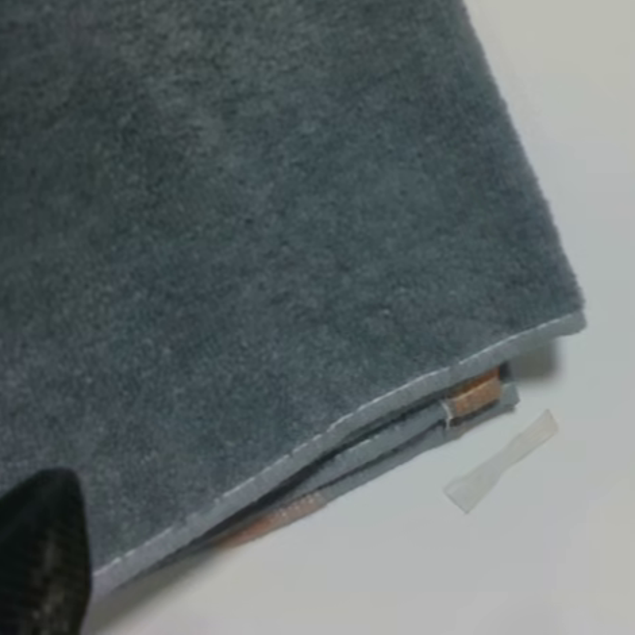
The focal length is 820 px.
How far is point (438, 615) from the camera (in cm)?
24.2
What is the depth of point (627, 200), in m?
0.27
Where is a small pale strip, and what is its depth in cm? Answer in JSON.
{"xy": [501, 460], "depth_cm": 24.9}
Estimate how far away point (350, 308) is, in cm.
22.2
